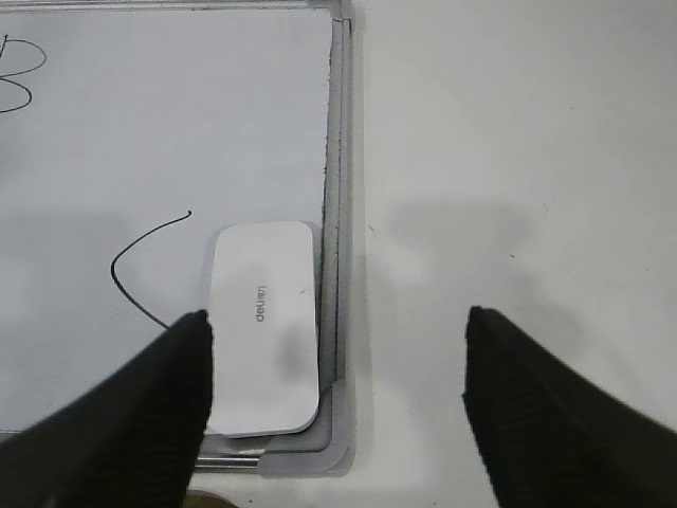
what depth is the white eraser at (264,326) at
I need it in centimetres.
27.4 centimetres.

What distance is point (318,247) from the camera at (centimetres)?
33.9 centimetres.

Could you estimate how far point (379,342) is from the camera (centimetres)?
30.8 centimetres.

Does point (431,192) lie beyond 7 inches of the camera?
Yes.

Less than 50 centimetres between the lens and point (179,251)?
Yes.

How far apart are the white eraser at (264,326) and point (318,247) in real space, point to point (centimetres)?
8.1 centimetres.

